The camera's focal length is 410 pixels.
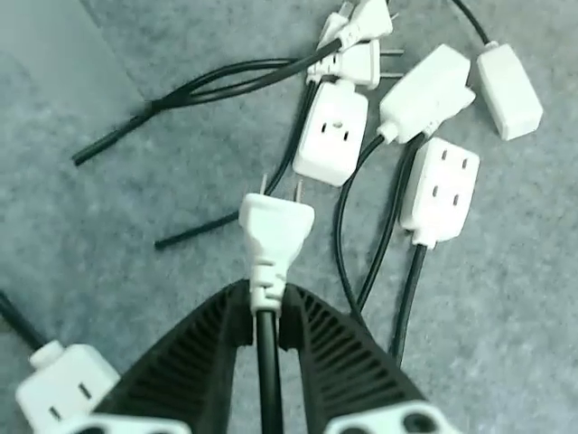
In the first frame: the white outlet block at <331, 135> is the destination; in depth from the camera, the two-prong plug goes farther
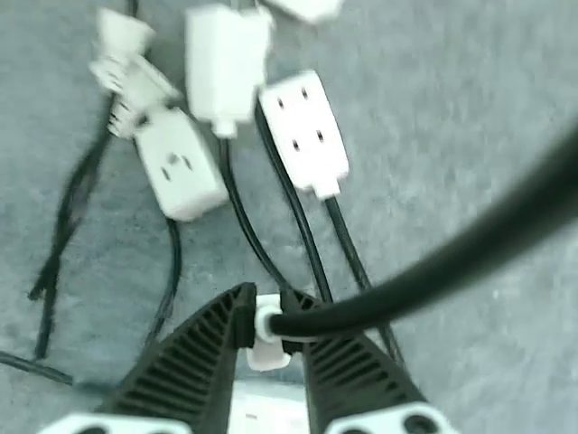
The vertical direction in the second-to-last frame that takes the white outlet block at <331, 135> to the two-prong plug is down.
